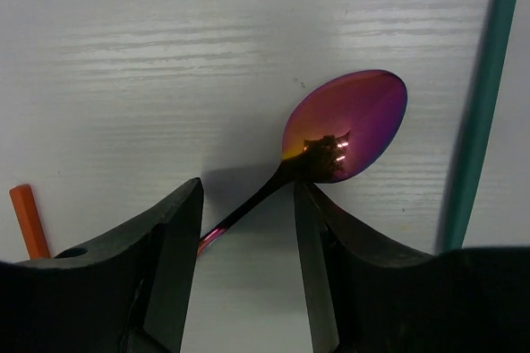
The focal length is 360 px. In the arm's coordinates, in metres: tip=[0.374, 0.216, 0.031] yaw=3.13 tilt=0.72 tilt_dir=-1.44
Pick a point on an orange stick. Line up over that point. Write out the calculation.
Orange stick: at (21, 195)
Spot straight below the gripper: (249, 183)
Gap right in the picture ≈ -0.106 m
Gap up in the picture ≈ -0.007 m
Picture right, in the arm's axes = (cos(yaw), sin(yaw)) = (cos(3.13), sin(3.13)) = (-1.000, 0.012)
Picture up, in the arm's axes = (-sin(yaw), cos(yaw)) = (-0.012, -1.000)
Move = gap right × picture right + gap up × picture up = -0.106 × (-1.000, 0.012) + (-0.007) × (-0.012, -1.000) = (0.106, 0.006) m
Goal = tip + move = (0.374, 0.216) + (0.106, 0.006) = (0.480, 0.222) m
Distance to move = √(0.106² + 0.006²) = 0.106 m
Lined up to begin with (within 0.02 m)? 0.106 ≥ 0.02, so no
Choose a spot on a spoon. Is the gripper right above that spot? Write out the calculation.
Spoon: at (341, 128)
Spot straight below the gripper: (249, 183)
Gap right in the picture ≈ 0.037 m
Gap up in the picture ≈ 0.025 m
Picture right, in the arm's axes = (cos(yaw), sin(yaw)) = (cos(3.13), sin(3.13)) = (-1.000, 0.012)
Picture up, in the arm's axes = (-sin(yaw), cos(yaw)) = (-0.012, -1.000)
Move = gap right × picture right + gap up × picture up = 0.037 × (-1.000, 0.012) + 0.025 × (-0.012, -1.000) = (-0.037, -0.025) m
Goal = tip + move = (0.374, 0.216) + (-0.037, -0.025) = (0.337, 0.191) m
Distance to move = √((-0.037)² + (-0.025)²) = 0.045 m
Lined up (within 0.02 m)? 0.045 ≥ 0.02, so no
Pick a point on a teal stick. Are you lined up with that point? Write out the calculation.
Teal stick: at (478, 101)
Spot straight below the gripper: (249, 183)
Gap right in the picture ≈ 0.091 m
Gap up in the picture ≈ 0.035 m
Picture right, in the arm's axes = (cos(yaw), sin(yaw)) = (cos(3.13), sin(3.13)) = (-1.000, 0.012)
Picture up, in the arm's axes = (-sin(yaw), cos(yaw)) = (-0.012, -1.000)
Move = gap right × picture right + gap up × picture up = 0.091 × (-1.000, 0.012) + 0.035 × (-0.012, -1.000) = (-0.091, -0.034) m
Goal = tip + move = (0.374, 0.216) + (-0.091, -0.034) = (0.283, 0.182) m
Distance to move = √((-0.091)² + (-0.034)²) = 0.097 m
Lined up (within 0.02 m)? 0.097 ≥ 0.02, so no
